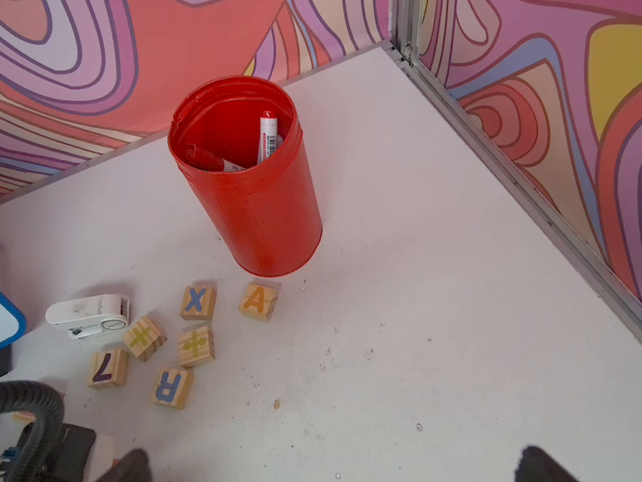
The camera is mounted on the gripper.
Suppose you tipped the photo onto its side so its top edge faced right. Which of the red cup at pixel column 248, row 181 or the block at pixel column 260, row 300 would sit nearer the left edge?
=> the block
From the camera's view, which way should the gripper move to get away from the red cup at pixel column 248, row 181: left or right?
=> right
Suppose the gripper grabbed at its current spot and missed the red cup at pixel column 248, row 181; from the camera's view, was the red cup at pixel column 248, row 181 to the right or left of the miss?
=> left
